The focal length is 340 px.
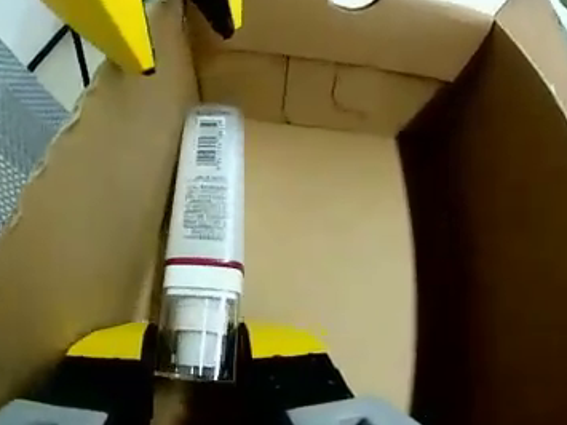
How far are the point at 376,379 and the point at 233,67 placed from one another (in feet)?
0.51

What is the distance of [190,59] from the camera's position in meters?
0.15

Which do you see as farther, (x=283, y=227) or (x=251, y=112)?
(x=251, y=112)

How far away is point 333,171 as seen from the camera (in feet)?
0.57

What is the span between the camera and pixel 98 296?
0.304 ft

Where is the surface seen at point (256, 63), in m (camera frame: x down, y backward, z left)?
(-0.072, -0.152, 0.011)

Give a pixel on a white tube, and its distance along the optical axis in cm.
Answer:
[205, 206], 12.4 cm

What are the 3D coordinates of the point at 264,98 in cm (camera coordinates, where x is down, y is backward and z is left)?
(-6.0, -17.1, 0.9)

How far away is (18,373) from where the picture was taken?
55 millimetres

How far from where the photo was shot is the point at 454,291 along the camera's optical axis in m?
0.14

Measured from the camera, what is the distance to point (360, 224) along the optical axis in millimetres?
159

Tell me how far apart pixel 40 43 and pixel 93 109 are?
1958 millimetres

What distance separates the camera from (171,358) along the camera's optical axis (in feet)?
0.34

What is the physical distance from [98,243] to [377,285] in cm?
11.4

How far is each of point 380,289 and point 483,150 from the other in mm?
80

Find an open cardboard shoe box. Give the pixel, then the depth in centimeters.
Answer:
[481, 213], 13.8 centimeters

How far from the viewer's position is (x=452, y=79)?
5.92 inches

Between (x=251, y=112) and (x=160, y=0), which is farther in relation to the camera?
(x=251, y=112)

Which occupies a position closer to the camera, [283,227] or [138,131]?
[138,131]
